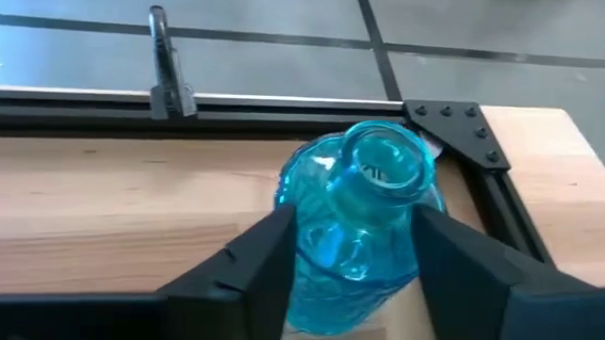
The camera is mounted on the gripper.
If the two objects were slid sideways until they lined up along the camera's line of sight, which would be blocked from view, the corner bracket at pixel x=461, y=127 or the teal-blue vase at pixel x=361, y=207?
The corner bracket

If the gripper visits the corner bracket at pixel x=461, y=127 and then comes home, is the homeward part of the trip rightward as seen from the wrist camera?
No

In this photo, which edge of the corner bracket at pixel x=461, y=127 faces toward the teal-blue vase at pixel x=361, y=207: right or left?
Left

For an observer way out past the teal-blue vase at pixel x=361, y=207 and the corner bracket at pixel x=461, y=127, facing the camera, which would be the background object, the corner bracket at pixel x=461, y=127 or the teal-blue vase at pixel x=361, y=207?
The teal-blue vase

